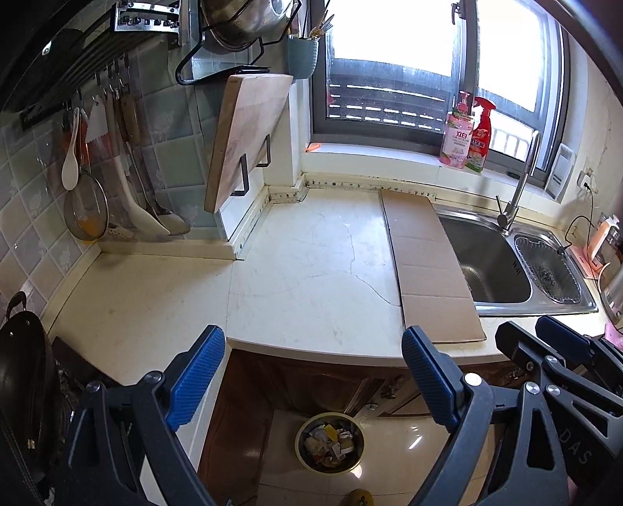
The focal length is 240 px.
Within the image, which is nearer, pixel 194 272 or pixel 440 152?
pixel 194 272

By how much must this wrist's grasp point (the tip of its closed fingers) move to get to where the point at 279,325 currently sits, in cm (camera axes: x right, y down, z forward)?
(-5.0, 6.6, 25.4)

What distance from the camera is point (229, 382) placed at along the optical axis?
0.424 meters

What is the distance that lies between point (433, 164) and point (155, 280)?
32.70 inches

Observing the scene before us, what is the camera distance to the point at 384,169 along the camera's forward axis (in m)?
0.679

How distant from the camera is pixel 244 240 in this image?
530 millimetres

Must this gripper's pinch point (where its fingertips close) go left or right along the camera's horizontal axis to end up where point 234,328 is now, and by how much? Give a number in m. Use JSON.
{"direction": "left", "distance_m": 0.127}

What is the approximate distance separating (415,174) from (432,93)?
33.3 cm

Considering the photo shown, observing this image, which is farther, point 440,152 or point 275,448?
point 275,448

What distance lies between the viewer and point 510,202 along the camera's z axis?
1.798 feet

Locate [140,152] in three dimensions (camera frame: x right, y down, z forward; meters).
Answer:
(-0.321, -0.210, 0.333)

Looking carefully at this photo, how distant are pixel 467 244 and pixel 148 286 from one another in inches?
36.35

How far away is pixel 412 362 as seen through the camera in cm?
9.7

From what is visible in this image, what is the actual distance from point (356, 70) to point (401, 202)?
1.588ft

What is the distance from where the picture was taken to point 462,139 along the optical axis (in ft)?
1.858

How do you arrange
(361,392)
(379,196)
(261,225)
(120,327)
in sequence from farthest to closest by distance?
(379,196), (261,225), (361,392), (120,327)

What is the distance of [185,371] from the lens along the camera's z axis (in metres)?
0.080

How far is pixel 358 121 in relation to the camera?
710 mm

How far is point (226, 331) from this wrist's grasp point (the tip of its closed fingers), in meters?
0.291

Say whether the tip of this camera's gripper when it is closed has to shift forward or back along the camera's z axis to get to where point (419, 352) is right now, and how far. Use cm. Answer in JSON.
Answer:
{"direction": "back", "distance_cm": 4.0}

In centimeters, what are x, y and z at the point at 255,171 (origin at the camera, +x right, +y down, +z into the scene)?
(-14.3, -23.6, 57.6)

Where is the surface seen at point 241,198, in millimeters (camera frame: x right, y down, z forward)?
(-159, -150, 521)

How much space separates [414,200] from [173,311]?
2.287 feet

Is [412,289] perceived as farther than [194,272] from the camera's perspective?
No

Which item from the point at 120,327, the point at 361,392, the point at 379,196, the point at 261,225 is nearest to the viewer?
the point at 120,327

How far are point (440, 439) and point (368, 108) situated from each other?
4.507ft

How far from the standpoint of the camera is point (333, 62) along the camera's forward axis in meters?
0.587
